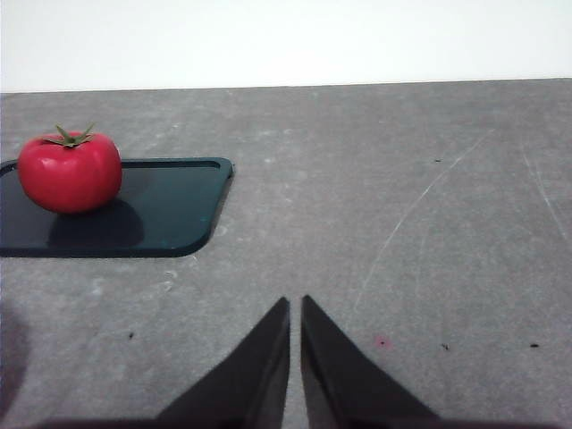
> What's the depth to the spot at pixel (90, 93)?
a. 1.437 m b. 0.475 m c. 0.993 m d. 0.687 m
d
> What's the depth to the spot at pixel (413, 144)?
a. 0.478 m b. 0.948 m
a
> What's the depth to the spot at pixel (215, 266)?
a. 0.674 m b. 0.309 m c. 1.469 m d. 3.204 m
b
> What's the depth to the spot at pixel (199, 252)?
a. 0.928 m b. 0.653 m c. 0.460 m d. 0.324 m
d
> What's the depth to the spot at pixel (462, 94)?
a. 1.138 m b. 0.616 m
b
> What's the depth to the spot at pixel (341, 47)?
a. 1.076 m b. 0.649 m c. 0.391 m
b
